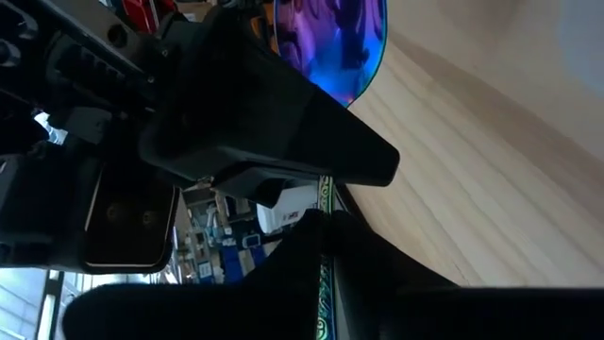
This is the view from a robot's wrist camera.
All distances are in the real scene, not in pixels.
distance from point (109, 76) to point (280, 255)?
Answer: About 3.5 in apart.
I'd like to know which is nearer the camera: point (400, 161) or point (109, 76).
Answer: I'd say point (109, 76).
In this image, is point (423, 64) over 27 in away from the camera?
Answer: Nope
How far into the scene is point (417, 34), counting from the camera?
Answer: 10.9 in.
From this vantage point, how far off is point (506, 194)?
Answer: Its depth is about 8.9 in.
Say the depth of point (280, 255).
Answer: Somewhere near 2.7 in.
